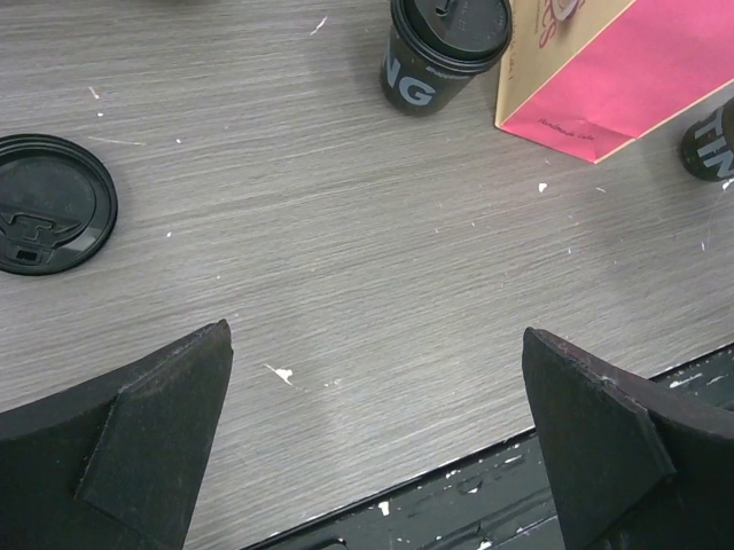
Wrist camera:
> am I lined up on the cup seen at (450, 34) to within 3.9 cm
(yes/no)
no
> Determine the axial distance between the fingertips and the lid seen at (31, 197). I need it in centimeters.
16.4
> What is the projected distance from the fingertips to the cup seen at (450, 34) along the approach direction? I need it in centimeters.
25.3
